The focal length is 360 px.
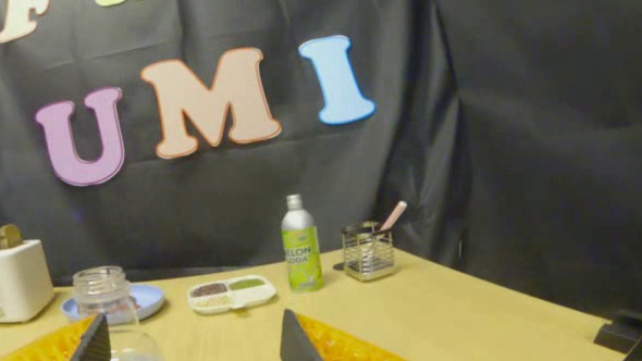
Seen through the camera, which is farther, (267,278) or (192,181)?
(192,181)

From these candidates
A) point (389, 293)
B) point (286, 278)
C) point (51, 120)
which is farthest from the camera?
point (51, 120)

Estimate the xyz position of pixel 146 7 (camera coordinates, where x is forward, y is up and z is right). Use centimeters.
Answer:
(96.6, 68.7, -53.6)

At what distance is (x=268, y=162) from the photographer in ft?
3.26

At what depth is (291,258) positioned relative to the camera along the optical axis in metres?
0.62

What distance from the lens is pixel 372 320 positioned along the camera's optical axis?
0.48 metres

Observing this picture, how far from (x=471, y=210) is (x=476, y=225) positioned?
5.6 centimetres

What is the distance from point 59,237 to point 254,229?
0.62m

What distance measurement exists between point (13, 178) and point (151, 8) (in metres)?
0.83

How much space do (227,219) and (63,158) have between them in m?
0.57

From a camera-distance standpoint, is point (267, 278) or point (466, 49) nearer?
point (267, 278)

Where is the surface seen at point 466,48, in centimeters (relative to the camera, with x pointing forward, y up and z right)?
(99.4, 45.3, 49.5)

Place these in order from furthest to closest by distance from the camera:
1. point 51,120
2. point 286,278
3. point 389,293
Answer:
point 51,120, point 286,278, point 389,293

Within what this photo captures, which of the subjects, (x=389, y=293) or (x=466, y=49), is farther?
(x=466, y=49)

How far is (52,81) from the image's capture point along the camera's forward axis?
35.59 inches

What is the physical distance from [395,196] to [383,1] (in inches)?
29.36

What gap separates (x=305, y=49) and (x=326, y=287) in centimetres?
78.7

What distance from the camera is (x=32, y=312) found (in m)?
0.49

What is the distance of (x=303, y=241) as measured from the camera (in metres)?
0.62

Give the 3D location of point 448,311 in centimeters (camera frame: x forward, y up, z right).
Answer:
(46.4, -20.7, 20.0)

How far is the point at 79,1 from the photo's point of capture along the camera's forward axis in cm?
93.2

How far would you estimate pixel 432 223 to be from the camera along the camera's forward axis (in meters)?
1.01

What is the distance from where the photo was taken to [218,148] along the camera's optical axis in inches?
38.41
